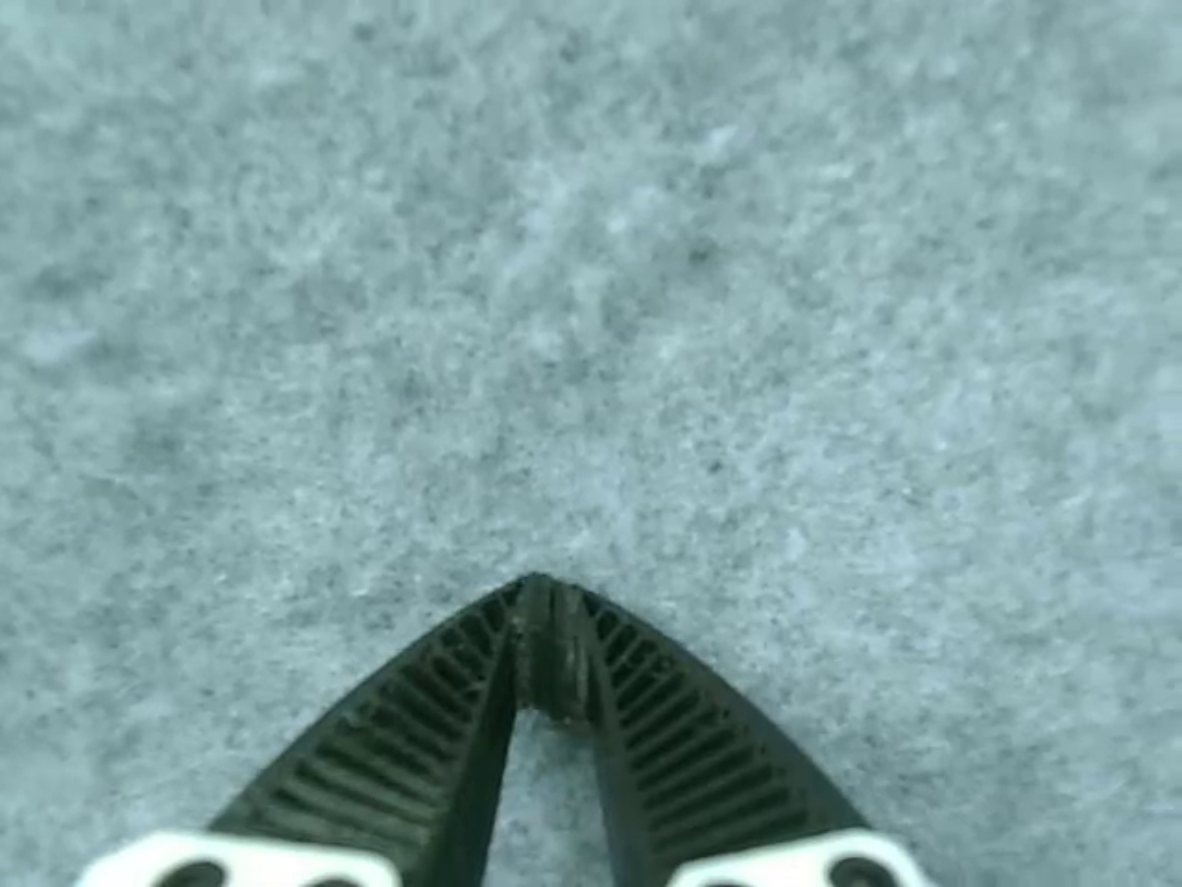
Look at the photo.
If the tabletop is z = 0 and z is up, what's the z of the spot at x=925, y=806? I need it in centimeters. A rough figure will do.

0

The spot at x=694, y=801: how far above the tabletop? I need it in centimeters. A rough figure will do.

3

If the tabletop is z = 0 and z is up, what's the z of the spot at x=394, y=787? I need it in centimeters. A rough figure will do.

3

